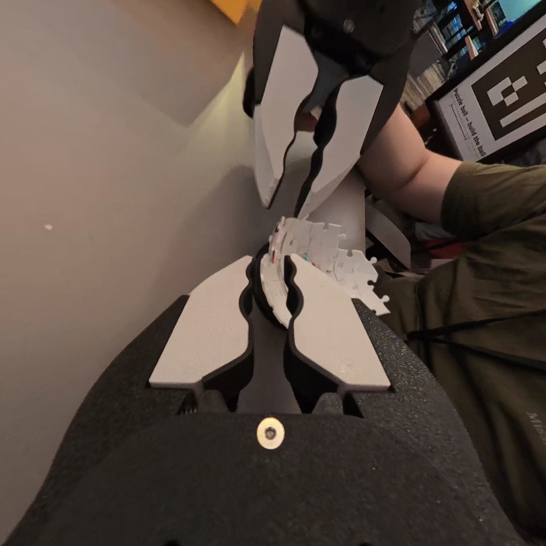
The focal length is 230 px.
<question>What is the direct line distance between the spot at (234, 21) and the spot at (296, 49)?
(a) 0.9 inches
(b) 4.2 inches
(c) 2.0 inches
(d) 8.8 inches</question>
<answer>d</answer>
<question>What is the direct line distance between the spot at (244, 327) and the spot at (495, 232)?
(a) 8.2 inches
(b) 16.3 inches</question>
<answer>b</answer>
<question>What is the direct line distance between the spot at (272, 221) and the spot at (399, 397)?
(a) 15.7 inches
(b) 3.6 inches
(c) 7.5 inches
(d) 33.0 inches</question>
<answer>c</answer>
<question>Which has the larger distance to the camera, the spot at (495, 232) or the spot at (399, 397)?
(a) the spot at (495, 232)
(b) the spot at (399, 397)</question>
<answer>a</answer>
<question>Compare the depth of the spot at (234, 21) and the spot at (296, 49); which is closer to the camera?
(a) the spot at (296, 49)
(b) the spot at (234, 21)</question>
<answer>a</answer>
